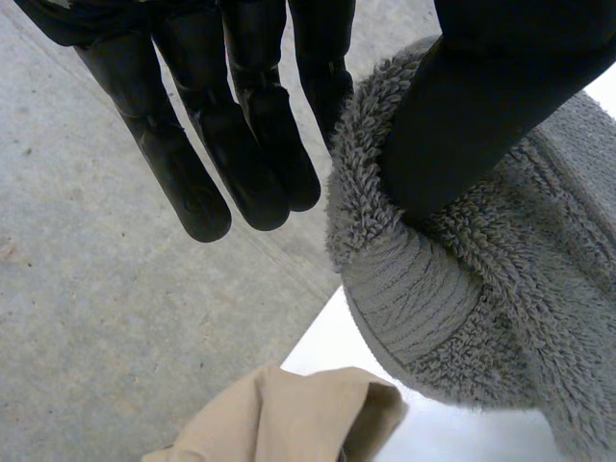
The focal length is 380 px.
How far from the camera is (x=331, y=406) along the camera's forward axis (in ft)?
0.996

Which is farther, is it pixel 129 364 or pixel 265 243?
pixel 265 243

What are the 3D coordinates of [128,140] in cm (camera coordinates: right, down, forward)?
(-27.8, -14.5, 57.9)

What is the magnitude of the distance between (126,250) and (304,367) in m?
0.311

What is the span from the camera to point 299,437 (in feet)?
1.007

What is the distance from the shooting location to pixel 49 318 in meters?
0.511

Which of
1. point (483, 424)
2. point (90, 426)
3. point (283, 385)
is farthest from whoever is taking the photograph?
point (90, 426)

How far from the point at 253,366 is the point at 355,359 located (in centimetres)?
23.1

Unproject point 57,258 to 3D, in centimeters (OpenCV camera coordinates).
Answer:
(-35.2, 3.4, 52.4)

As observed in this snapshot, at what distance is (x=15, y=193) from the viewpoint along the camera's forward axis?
0.517 metres

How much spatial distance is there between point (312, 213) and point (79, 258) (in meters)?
0.367

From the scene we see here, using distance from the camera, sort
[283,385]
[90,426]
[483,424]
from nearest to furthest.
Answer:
[483,424]
[283,385]
[90,426]

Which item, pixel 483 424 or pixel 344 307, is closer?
pixel 483 424

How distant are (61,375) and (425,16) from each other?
0.956 metres

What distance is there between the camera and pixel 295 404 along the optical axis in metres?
0.345

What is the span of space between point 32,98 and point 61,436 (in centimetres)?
47.2

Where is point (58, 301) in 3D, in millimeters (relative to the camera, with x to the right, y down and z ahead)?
(-346, 93, 517)

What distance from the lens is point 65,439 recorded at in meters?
0.499

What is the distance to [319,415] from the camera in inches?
12.10

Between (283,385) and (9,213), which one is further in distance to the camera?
(9,213)

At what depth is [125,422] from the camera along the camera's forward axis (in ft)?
1.724

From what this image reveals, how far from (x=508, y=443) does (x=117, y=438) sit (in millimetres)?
507

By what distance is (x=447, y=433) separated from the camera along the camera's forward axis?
0.262 m
